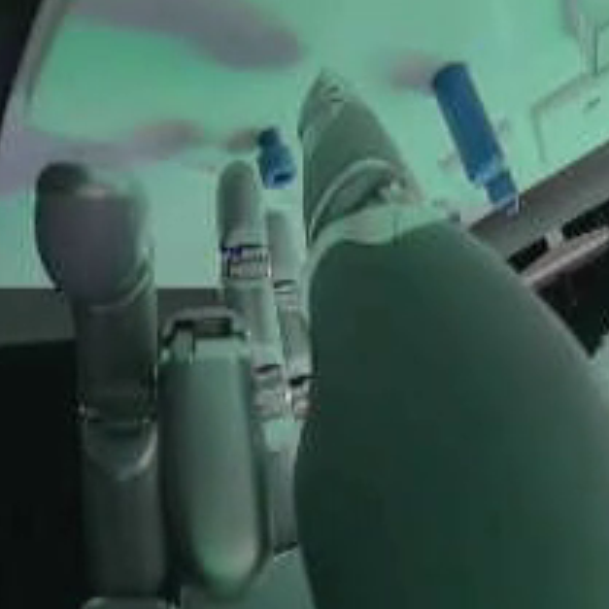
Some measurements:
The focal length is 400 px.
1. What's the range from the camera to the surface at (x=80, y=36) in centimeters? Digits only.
8.5
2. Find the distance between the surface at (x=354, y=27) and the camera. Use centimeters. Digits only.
11.5
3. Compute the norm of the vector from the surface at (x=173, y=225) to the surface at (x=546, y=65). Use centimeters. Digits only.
20.1
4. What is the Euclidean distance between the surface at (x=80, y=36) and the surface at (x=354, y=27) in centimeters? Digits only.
8.1
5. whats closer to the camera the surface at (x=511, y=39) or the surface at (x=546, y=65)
surface at (x=511, y=39)
